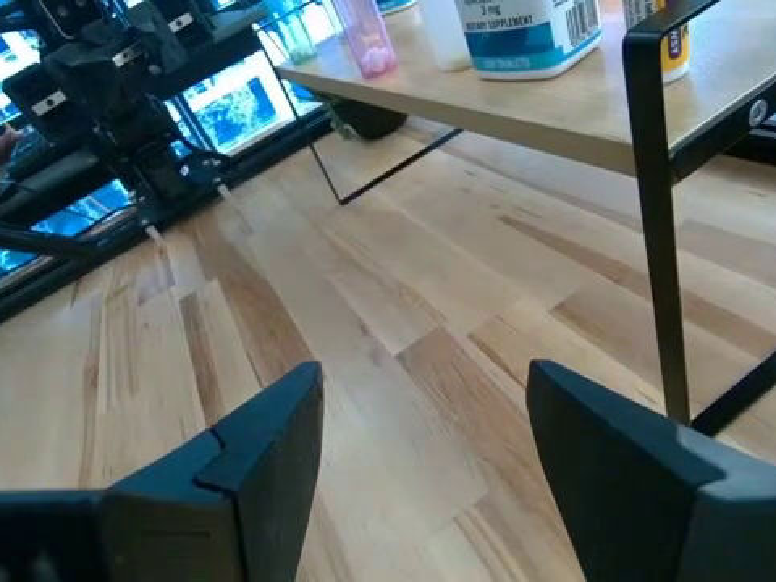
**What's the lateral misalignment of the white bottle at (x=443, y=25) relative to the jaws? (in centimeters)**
1.9 cm to the right

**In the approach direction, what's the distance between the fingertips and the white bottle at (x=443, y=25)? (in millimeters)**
191 mm

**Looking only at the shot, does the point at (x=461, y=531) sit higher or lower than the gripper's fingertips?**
lower

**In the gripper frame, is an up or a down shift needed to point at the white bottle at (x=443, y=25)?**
up

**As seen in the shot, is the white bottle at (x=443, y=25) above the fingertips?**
yes

